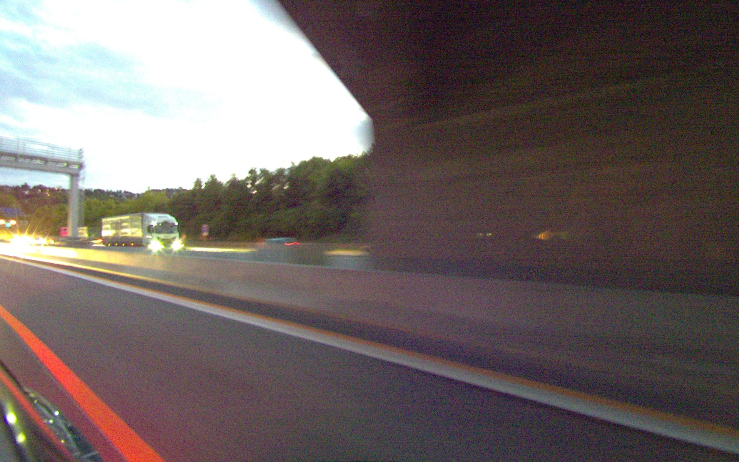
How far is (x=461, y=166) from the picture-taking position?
8.38 meters

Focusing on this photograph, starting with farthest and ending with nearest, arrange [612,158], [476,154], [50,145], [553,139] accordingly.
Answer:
1. [50,145]
2. [476,154]
3. [553,139]
4. [612,158]

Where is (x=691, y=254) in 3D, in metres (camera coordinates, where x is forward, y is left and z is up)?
(5.74, -4.90, -0.36)

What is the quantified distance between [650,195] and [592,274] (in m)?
1.51

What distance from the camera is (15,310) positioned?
7.79 m

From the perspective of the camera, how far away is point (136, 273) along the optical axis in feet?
42.2

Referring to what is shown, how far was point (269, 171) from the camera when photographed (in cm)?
6226

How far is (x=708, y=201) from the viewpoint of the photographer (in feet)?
18.7

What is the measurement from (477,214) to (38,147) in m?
29.4

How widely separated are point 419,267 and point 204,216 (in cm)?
7007

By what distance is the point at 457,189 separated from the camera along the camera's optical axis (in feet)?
27.8

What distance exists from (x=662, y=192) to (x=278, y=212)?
5549 centimetres

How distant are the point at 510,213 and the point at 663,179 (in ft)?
8.02

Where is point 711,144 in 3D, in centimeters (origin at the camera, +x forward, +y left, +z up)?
(566, -513, 122)

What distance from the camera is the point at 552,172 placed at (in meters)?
7.15

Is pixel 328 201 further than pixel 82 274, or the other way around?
pixel 328 201

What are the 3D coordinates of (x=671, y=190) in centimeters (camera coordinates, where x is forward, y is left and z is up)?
(599, -479, 59)

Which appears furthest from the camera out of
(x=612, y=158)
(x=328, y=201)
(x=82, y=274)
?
(x=328, y=201)

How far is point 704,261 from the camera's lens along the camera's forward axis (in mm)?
5632

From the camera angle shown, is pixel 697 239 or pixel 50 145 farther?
pixel 50 145

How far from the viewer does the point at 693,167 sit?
5.82 metres

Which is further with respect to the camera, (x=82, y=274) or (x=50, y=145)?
(x=50, y=145)

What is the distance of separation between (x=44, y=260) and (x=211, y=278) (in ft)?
60.9
